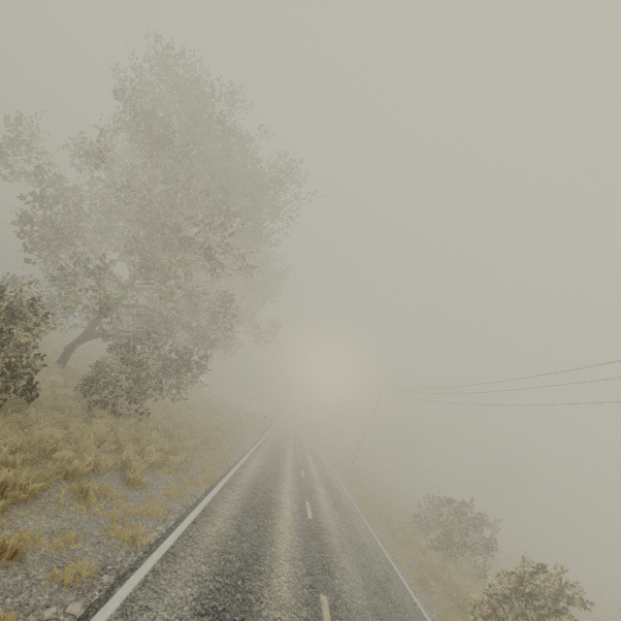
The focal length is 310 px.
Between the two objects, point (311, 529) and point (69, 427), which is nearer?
point (69, 427)

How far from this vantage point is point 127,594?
4.78 meters

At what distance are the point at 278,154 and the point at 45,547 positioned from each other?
20.7 meters

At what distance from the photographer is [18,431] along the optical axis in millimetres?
8305

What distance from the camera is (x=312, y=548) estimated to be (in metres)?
9.43

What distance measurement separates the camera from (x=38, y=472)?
6965 millimetres

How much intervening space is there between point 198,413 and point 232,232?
15.2m

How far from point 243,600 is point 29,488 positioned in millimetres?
4611

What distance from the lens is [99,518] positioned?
648 centimetres

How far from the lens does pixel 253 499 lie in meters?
11.3

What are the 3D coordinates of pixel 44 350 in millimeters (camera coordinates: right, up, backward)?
(-15467, -2338, -18031)

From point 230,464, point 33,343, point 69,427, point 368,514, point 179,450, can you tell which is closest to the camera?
point 33,343

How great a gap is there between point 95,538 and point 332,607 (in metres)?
5.17

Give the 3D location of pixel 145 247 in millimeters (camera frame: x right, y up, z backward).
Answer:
(-7247, 2742, -13602)

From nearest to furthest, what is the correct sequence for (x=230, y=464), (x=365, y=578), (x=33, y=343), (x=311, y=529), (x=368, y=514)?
(x=33, y=343), (x=365, y=578), (x=311, y=529), (x=230, y=464), (x=368, y=514)

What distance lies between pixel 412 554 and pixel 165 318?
58.8 feet

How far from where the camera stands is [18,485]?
19.2ft

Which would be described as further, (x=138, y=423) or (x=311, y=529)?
(x=138, y=423)

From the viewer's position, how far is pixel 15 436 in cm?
751

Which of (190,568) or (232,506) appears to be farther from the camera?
(232,506)

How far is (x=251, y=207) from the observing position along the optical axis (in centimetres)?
1805
